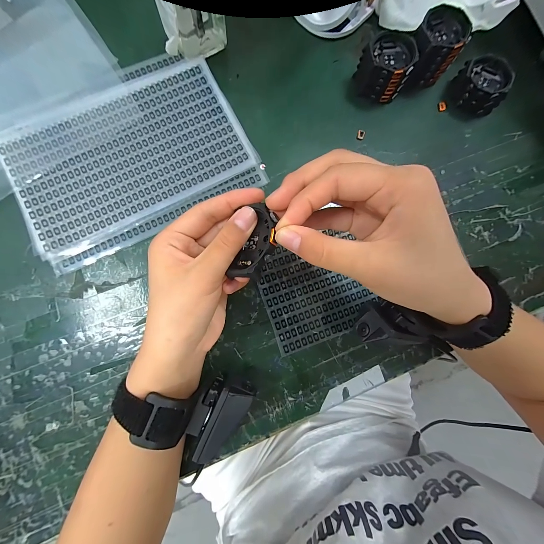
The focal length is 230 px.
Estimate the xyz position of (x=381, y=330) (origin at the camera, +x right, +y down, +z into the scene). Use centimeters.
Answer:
(8.3, 4.5, 17.7)

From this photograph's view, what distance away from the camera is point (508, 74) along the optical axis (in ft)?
0.848

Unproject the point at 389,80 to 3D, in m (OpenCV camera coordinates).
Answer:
(0.126, -0.206, 0.251)

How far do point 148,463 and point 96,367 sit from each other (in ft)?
0.350

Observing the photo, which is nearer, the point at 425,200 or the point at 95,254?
the point at 425,200

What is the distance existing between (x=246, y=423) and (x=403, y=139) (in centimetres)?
35.4

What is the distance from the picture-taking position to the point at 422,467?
0.287 meters

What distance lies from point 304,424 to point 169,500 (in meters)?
0.265

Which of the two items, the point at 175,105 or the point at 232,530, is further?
the point at 232,530

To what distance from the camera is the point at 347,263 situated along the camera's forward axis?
5.07 inches

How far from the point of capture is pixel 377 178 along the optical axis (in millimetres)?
122

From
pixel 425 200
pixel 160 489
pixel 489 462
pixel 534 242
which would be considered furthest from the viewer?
pixel 489 462

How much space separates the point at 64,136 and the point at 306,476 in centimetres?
49.6

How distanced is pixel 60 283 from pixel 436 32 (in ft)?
1.518

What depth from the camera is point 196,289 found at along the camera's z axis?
148 millimetres

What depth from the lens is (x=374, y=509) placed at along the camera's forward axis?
24.7 cm

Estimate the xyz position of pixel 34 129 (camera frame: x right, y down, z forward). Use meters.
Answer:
(-0.238, -0.143, 0.234)

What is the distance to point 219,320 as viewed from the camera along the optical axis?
19.3cm

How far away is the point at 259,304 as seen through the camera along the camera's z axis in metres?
0.239

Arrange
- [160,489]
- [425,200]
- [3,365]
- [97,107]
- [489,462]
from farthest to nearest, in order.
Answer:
[489,462]
[97,107]
[3,365]
[160,489]
[425,200]

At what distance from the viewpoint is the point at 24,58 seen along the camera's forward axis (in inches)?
9.72

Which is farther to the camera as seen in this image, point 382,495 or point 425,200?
point 382,495

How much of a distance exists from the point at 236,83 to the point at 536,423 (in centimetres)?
46.7
